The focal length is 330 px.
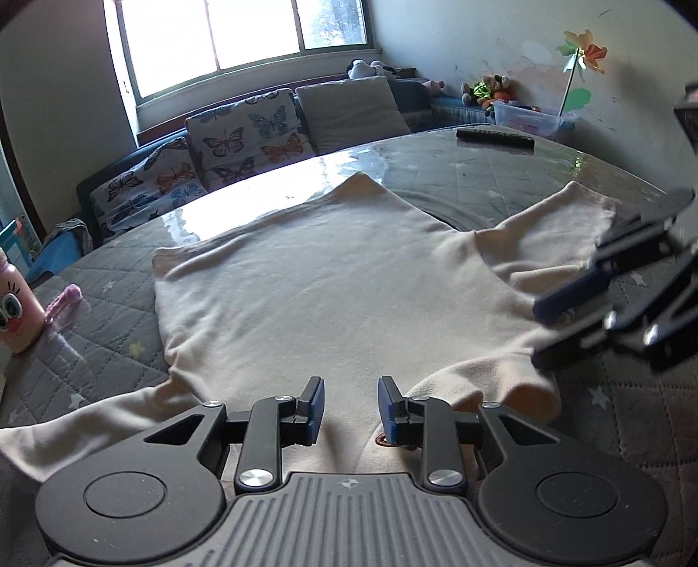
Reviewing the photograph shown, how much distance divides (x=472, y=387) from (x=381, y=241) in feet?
0.606

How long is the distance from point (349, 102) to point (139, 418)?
6.318 ft

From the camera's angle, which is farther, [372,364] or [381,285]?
[381,285]

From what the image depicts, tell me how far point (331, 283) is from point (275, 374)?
0.095m

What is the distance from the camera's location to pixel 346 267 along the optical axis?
0.277m

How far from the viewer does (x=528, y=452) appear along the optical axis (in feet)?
0.205

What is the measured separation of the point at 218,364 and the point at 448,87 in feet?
8.051

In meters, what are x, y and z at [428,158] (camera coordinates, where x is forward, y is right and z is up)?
(0.477, 0.123, 0.242)

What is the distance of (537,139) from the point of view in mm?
566

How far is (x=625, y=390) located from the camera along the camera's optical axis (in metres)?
0.146

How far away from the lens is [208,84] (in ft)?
5.928

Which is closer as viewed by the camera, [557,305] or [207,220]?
[557,305]

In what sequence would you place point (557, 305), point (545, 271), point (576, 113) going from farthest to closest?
point (576, 113) > point (545, 271) > point (557, 305)

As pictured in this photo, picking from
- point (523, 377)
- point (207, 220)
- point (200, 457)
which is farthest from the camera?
point (207, 220)

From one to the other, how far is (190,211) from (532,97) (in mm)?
1902

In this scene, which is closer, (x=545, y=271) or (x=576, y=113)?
(x=545, y=271)

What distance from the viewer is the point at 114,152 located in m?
1.310

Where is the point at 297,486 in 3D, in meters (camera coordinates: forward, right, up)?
(0.056, -0.011, -0.036)

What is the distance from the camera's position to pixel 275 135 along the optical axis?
1.521 metres

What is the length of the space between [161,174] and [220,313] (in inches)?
60.49

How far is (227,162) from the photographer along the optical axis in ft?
4.820

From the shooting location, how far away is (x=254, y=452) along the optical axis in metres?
0.071

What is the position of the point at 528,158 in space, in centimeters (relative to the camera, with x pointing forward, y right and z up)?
(46.1, 30.6, 25.7)
